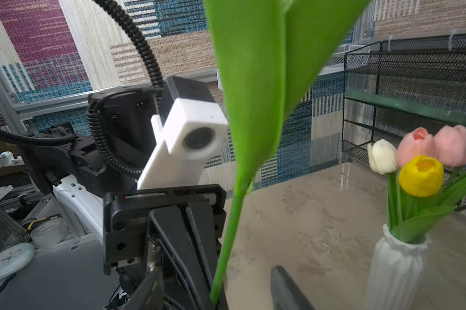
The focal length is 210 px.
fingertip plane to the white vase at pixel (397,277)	145 mm
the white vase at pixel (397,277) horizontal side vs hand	right
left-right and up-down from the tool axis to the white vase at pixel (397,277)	right 264 mm and down 191 mm
